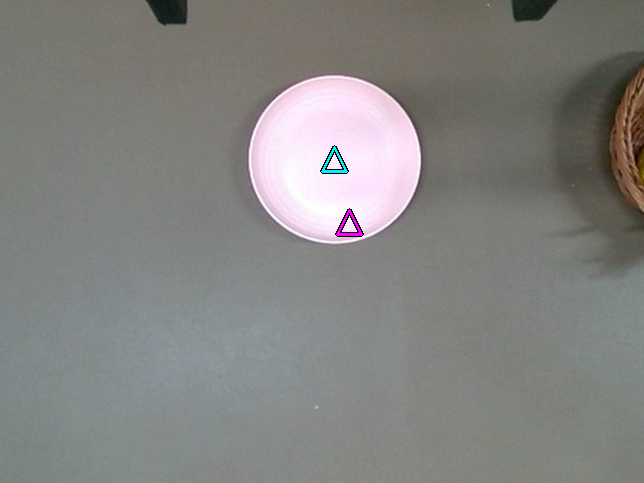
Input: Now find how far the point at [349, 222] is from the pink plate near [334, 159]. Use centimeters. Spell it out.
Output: eight centimetres
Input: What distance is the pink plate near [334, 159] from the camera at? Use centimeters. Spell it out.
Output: sixty-five centimetres
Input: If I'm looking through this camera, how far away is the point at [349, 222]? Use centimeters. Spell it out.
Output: sixty-four centimetres
